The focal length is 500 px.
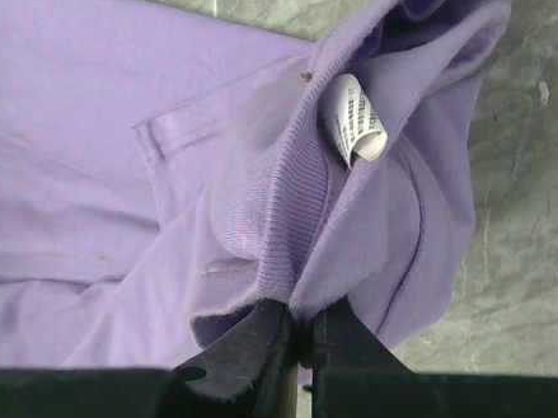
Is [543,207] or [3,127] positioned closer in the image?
[543,207]

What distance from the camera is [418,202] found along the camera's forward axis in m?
0.165

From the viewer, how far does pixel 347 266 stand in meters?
0.125

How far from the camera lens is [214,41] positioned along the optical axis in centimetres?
25.4

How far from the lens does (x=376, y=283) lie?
0.483 feet

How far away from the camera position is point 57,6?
0.290m

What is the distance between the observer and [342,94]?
5.16 inches

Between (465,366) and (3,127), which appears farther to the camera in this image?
(3,127)

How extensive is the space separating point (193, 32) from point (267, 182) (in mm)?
158

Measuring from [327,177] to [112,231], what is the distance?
21.3cm

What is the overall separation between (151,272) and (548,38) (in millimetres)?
237

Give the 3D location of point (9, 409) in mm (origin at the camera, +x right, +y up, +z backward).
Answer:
(-18, -13, -34)

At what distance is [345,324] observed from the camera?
0.098 metres

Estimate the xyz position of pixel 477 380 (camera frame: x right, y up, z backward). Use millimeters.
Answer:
(13, -12, -32)

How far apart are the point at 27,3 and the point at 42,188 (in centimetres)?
10.9

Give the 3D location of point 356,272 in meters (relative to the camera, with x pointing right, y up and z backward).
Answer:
(0.020, -0.016, -0.127)

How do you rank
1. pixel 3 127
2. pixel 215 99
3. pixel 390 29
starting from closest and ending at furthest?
pixel 390 29 → pixel 215 99 → pixel 3 127

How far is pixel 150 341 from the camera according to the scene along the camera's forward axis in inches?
11.94

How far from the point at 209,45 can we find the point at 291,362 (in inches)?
8.19

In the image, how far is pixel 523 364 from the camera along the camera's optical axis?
21.9cm

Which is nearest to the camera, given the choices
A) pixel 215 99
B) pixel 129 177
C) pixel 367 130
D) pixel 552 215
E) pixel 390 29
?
pixel 367 130

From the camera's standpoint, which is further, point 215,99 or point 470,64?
point 215,99

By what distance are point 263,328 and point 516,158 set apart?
156 mm
